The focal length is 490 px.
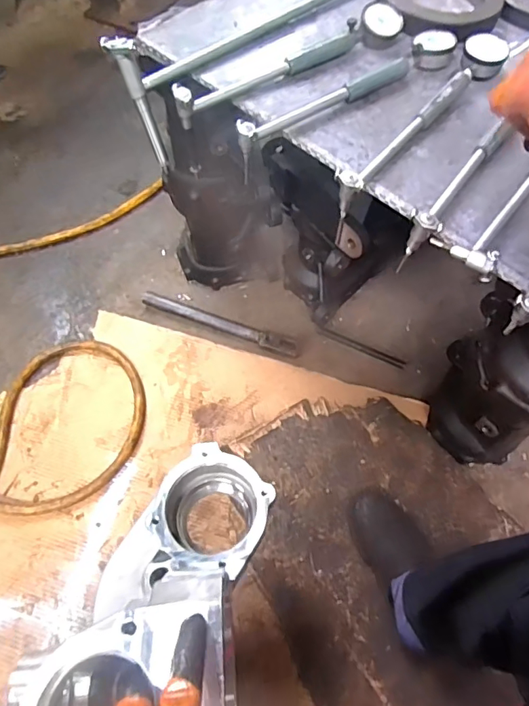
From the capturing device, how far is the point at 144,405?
2.945ft

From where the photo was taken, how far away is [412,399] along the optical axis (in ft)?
3.009

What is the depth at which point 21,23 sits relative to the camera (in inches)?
56.77

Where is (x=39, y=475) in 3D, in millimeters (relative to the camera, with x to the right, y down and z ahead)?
(-390, 212, 845)

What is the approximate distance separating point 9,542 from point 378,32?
3.070 ft

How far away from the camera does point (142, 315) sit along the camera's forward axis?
0.989 metres

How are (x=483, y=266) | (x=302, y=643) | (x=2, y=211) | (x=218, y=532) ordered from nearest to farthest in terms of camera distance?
(x=483, y=266)
(x=302, y=643)
(x=218, y=532)
(x=2, y=211)

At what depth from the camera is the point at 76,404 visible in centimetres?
90.4

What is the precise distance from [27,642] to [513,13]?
1172 mm

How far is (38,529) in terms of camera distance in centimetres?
79.4

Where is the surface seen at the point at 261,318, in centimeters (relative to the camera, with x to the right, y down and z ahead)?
(-0.6, -7.2, 102.1)

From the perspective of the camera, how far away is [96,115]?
1271 millimetres

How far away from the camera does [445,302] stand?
100.3 cm

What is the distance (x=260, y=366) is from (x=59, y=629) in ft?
1.775

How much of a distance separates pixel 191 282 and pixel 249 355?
0.218 m

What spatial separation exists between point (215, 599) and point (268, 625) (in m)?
0.464

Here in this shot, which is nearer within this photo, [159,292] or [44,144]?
[159,292]

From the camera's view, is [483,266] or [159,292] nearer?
[483,266]

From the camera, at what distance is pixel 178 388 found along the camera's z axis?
3.019ft

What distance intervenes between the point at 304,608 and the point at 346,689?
123mm

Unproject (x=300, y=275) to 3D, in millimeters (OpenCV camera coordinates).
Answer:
(75, -160, 999)

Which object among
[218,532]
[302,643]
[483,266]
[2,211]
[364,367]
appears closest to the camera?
[483,266]

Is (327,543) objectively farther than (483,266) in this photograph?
Yes
